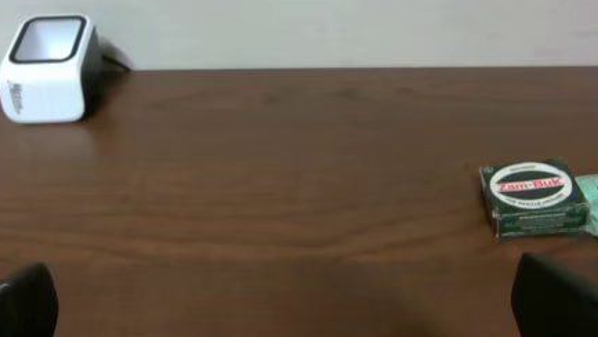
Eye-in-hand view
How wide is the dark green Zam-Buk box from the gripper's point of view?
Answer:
72 mm
